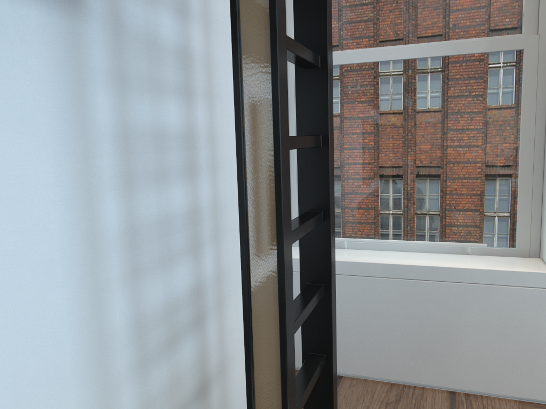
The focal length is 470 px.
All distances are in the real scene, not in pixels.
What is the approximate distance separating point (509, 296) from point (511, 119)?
94 cm

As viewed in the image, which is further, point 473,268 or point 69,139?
point 473,268

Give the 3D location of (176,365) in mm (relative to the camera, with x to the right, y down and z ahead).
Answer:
(-352, 588, 1730)

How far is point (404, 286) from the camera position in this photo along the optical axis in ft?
8.26

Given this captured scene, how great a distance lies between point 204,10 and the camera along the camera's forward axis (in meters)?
1.89

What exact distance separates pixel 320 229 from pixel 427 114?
135 cm

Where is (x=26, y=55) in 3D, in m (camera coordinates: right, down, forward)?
(-0.57, -0.34, 1.09)

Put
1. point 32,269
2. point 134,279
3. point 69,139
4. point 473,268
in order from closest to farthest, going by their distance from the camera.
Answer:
point 32,269 → point 69,139 → point 134,279 → point 473,268

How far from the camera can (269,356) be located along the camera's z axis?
1.25 m

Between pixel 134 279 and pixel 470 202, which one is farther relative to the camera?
pixel 470 202

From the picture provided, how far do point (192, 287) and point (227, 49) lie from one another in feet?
3.43

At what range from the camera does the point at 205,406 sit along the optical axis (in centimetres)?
195

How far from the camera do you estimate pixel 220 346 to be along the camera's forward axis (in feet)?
6.81

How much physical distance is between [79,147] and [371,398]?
6.46 feet

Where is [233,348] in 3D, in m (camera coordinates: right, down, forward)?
(-0.19, 0.67, 2.20)

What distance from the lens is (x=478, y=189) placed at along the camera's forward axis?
264cm

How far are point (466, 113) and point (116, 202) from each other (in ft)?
6.60

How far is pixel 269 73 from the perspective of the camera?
44.9 inches

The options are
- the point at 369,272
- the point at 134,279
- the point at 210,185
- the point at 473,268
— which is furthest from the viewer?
the point at 369,272

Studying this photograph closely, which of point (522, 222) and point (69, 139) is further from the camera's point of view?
point (522, 222)

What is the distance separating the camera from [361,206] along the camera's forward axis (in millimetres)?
2872

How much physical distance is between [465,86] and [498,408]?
168 cm

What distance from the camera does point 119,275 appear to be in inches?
55.6
